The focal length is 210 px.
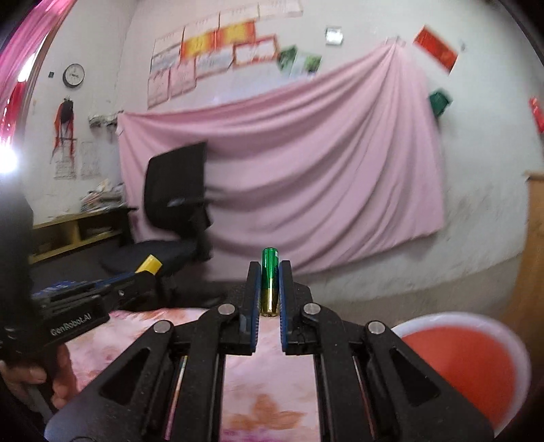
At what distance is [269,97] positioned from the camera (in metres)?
0.912

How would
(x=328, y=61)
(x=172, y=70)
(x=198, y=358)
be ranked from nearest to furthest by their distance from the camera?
1. (x=198, y=358)
2. (x=328, y=61)
3. (x=172, y=70)

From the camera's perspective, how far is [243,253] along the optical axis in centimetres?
105.2

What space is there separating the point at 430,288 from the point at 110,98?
261.8 centimetres

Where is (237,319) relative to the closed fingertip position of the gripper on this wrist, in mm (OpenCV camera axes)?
(-13, 3, -55)

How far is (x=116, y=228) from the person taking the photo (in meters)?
0.944

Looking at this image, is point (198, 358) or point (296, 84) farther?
point (296, 84)

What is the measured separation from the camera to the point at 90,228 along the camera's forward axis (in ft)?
2.602

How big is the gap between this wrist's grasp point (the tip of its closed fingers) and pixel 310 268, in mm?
930

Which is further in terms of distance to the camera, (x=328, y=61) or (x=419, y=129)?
(x=328, y=61)

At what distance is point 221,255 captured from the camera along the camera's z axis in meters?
1.074

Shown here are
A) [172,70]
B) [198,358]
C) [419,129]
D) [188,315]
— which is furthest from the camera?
[172,70]

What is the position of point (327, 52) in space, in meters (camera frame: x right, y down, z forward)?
(0.323, -0.906, 0.847)

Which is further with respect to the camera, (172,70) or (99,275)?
(172,70)

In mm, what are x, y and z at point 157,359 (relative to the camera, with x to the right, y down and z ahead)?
(-35, 44, 47)

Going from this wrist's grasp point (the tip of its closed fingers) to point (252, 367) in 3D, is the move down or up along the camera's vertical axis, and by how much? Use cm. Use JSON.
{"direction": "down", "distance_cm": 15.9}

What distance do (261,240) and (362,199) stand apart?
523 mm

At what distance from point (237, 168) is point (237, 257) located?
1.488 ft

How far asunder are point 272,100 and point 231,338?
1.049 metres

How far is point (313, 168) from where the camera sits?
0.930 metres

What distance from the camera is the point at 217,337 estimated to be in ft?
0.199

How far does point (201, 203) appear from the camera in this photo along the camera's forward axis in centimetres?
76.4

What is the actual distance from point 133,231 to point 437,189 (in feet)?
5.304

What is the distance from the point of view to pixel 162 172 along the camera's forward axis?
39.43 inches

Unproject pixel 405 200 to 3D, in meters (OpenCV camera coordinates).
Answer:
(0.671, -0.084, 0.868)

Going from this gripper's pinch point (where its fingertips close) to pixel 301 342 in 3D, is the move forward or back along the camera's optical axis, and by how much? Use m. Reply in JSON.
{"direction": "back", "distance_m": 0.066}

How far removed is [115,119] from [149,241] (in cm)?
98.2
